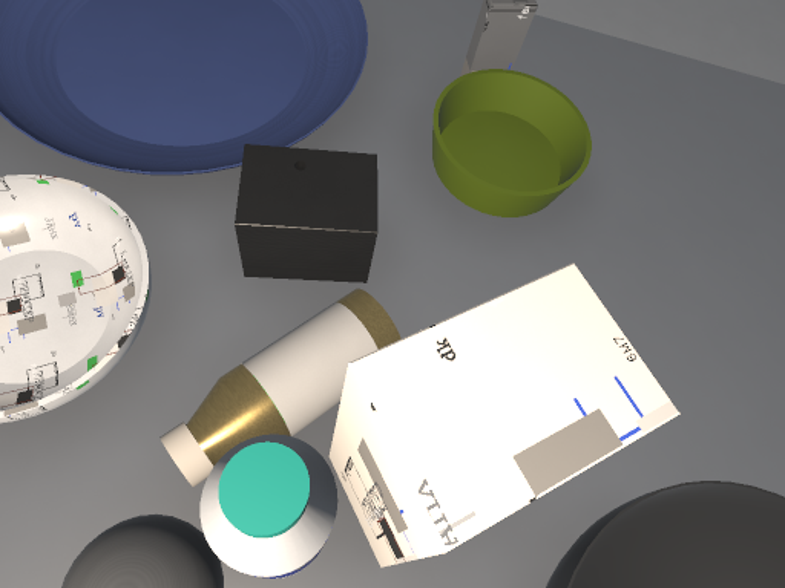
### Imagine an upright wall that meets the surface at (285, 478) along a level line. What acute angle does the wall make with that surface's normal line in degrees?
0

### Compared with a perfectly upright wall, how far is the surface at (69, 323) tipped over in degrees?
90

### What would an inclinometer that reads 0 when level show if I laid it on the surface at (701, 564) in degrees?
50

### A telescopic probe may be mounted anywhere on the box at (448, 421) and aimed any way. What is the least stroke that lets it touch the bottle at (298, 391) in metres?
0.017

